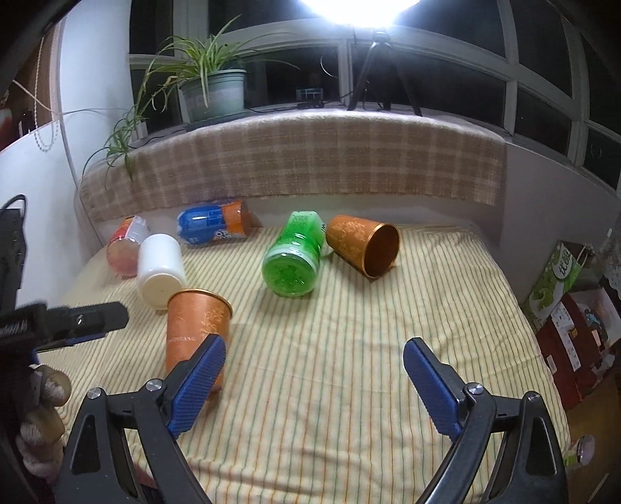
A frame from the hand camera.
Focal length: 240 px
Input: Where in the image do you see a green bottle, and how far from the camera (in cm)? Write "none" for anything that's not in the picture.
Output: (293, 258), 25.3 cm
Input: hey which is further back, point (187, 299) or point (416, 457)
Output: point (187, 299)
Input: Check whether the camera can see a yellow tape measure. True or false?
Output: false
